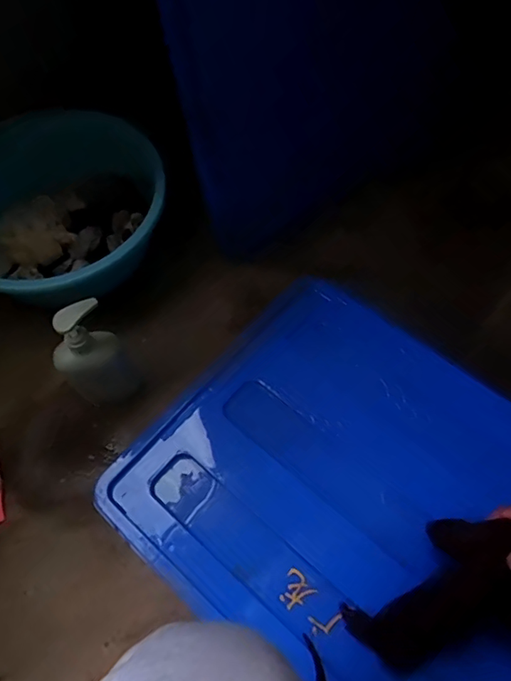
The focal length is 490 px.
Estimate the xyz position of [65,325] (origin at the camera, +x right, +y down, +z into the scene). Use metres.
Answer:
(-0.224, -0.017, 0.576)

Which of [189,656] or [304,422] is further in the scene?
[304,422]

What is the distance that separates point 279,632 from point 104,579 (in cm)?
23.2

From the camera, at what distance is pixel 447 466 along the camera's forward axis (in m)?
0.706

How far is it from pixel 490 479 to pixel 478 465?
0.077 feet

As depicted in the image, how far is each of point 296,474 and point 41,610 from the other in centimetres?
37.0

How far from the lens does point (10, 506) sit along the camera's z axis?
0.691 metres

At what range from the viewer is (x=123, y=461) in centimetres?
70.4

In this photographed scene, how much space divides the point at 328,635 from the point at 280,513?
15.2 cm

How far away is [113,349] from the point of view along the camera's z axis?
651mm

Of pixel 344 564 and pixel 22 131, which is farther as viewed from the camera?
pixel 22 131

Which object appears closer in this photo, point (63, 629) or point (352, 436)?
point (63, 629)

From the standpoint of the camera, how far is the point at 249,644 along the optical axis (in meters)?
0.288

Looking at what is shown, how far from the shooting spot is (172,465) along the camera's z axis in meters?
0.704

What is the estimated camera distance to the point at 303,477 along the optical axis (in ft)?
2.308

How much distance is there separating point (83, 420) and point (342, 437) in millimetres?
393

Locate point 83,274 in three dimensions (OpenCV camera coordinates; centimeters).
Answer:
(-27.8, -10.7, 79.0)

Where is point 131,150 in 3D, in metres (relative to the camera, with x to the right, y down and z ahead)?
(-0.203, -0.310, 0.800)

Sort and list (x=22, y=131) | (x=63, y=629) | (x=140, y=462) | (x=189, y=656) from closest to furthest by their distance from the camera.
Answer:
1. (x=189, y=656)
2. (x=63, y=629)
3. (x=140, y=462)
4. (x=22, y=131)

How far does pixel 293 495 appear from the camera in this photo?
2.256 ft

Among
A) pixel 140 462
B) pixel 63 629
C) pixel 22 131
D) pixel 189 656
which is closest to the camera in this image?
pixel 189 656

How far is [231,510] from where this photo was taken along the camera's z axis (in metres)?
0.678

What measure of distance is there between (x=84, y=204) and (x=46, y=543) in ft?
1.791
